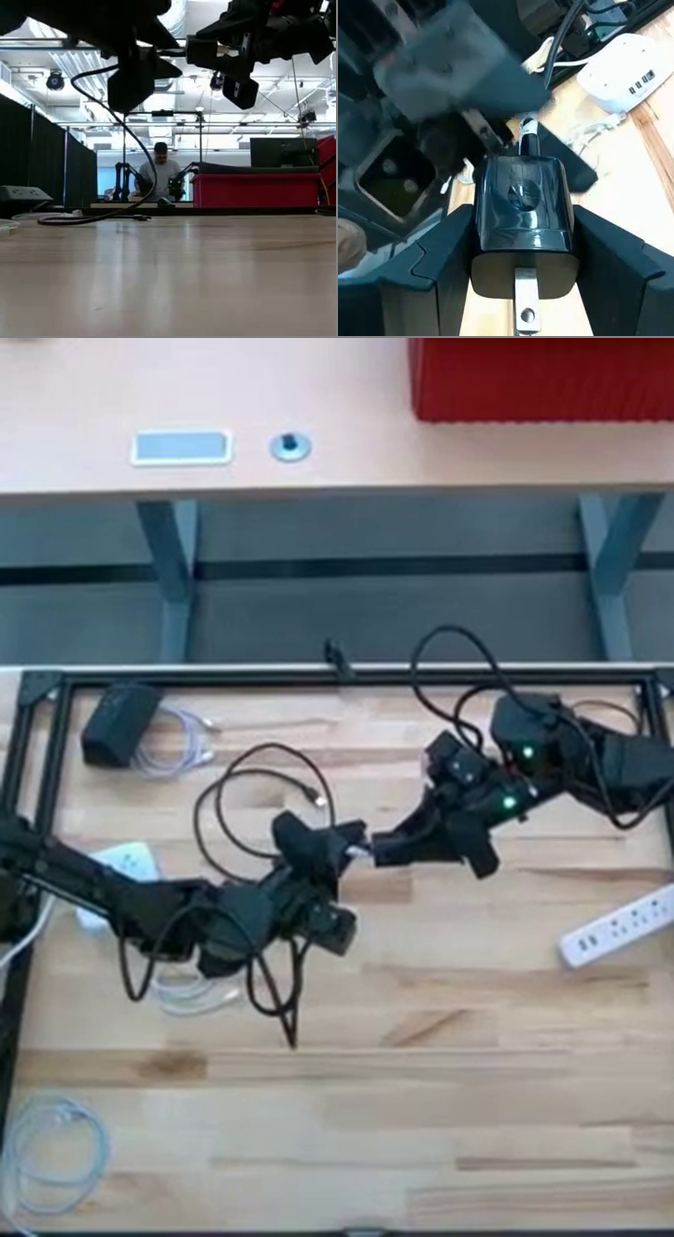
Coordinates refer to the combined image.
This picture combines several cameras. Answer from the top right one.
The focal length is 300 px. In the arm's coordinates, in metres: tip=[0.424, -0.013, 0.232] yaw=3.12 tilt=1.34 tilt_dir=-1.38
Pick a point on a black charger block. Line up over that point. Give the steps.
Black charger block: pixel (523, 200)
Spot straight below the gripper: (526, 218)
Offset right in the picture ≈ 0.011 m
Offset up in the picture ≈ -0.010 m (measured parallel to the ground, though from here the point appears above the landing spot)
Picture right, in the arm's axes = (cos(yaw), sin(yaw)) = (cos(3.12), sin(3.12)) = (-1.000, 0.022)
Picture up, in the arm's axes = (-sin(yaw), cos(yaw)) = (-0.022, -1.000)
Move = offset right · picture right + offset up · picture up = 0.011 · (-1.000, 0.022) + (-0.010) · (-0.022, -1.000) = (-0.011, 0.010) m
Goal = tip + move = (0.424, -0.013) + (-0.011, 0.010) = (0.413, -0.003) m
Distance to move = √((-0.011)² + 0.010²) = 0.015 m
Lined up before moving (within 0.02 m)? 0.015 < 0.02, so yes
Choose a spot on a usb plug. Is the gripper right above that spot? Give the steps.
Usb plug: pixel (529, 138)
Spot straight below the gripper: (526, 218)
Offset right in the picture ≈ 0.013 m
Offset up in the picture ≈ 0.025 m
Picture right, in the arm's axes = (cos(yaw), sin(yaw)) = (cos(3.12), sin(3.12)) = (-1.000, 0.022)
Picture up, in the arm's axes = (-sin(yaw), cos(yaw)) = (-0.022, -1.000)
Move = offset right · picture right + offset up · picture up = 0.013 · (-1.000, 0.022) + 0.025 · (-0.022, -1.000) = (-0.014, -0.025) m
Goal = tip + move = (0.424, -0.013) + (-0.014, -0.025) = (0.410, -0.038) m
Distance to move = √((-0.014)² + (-0.025)²) = 0.029 m
Lined up (within 0.02 m)? 0.029 ≥ 0.02, so no
